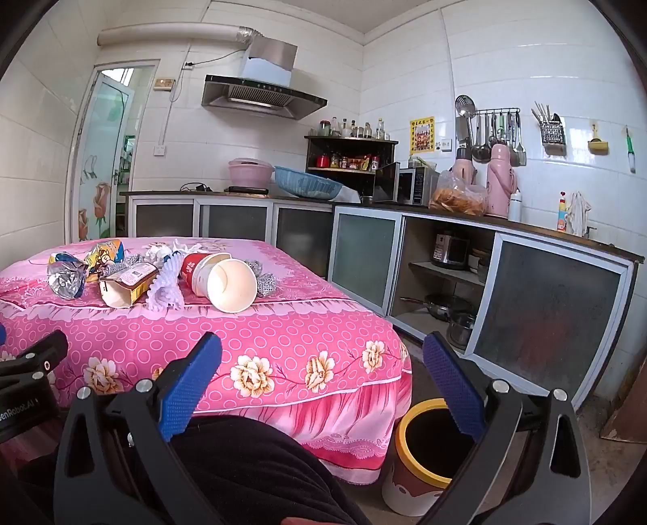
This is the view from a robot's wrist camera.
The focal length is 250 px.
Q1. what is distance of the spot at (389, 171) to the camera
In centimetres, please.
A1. Approx. 144.4 centimetres.

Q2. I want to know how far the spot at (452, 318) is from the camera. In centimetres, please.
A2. Approx. 113.5 centimetres.

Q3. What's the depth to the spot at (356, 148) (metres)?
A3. Approx. 2.135 metres.

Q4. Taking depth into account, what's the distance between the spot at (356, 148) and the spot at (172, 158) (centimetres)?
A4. Approx. 161.8 centimetres.

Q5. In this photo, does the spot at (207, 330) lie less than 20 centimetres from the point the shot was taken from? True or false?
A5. False.

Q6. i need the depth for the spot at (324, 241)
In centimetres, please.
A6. Approx. 181.1 centimetres.

